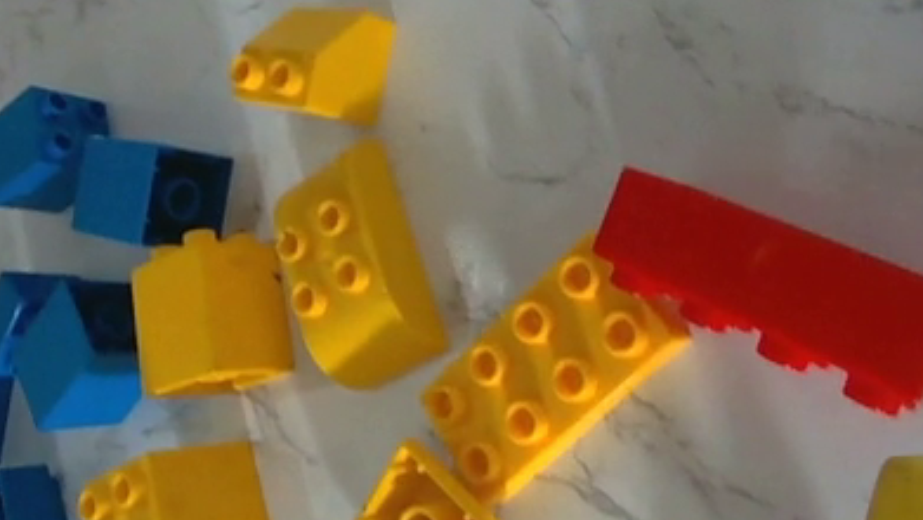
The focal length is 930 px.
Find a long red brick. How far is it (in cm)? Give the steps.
Location: (787, 289)
Endpoints: (761, 353), (806, 233)
Span in pixels = √((806 - 761)² + (353 - 233)²) = 128 px
Actual span ≈ 2.4 cm
Distance = focal length · actual span / span in pixels = 930 · 2.4 / 128 = 17.4 cm
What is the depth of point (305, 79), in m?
0.25
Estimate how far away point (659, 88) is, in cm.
21.7
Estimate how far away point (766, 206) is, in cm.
19.8
